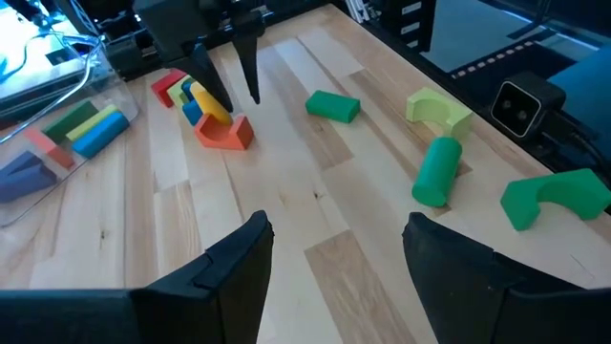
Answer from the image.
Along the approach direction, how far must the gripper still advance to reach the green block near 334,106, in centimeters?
27.2 cm.
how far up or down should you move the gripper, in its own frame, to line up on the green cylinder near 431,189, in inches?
Down 1.8 in.
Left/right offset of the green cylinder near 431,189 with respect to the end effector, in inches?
Right 3.7 in.
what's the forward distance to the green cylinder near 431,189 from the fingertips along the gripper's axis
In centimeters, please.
14.3 cm.
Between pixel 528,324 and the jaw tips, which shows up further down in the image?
Pixel 528,324.
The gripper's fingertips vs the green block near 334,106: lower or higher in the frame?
Lower.
